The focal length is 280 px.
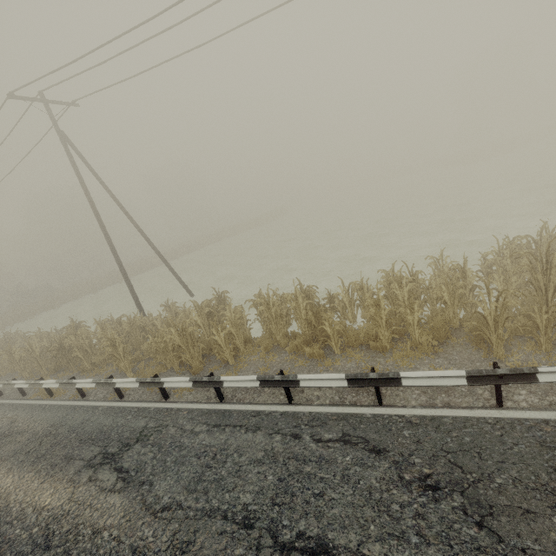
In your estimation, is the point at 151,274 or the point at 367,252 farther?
the point at 151,274

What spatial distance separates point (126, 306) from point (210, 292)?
33.5ft

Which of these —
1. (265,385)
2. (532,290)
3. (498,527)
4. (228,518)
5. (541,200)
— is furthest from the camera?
(541,200)

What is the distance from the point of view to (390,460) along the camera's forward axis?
14.6ft

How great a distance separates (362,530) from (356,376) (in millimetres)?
2263

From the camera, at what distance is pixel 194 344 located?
9445 millimetres

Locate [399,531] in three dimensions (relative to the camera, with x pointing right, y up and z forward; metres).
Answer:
(1.54, -3.23, 3.54)

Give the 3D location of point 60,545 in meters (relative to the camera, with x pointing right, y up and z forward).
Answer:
(-3.68, -4.52, 4.71)

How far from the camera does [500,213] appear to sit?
58.0ft

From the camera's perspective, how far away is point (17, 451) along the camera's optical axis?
7648mm

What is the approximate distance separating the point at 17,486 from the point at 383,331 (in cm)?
932

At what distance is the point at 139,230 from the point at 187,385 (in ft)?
40.8

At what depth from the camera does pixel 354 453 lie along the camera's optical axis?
4.72 meters

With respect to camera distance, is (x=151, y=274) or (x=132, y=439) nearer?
(x=132, y=439)

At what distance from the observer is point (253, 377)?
6.34m

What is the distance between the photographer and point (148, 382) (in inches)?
310

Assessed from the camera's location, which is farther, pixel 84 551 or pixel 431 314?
pixel 431 314

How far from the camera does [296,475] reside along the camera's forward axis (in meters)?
4.65

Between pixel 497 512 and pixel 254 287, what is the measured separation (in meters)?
15.7

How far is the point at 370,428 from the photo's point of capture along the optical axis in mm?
5113

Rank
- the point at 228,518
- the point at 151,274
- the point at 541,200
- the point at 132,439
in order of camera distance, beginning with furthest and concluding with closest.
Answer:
the point at 151,274, the point at 541,200, the point at 132,439, the point at 228,518

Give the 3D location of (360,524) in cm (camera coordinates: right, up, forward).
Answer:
(110, -331, 373)
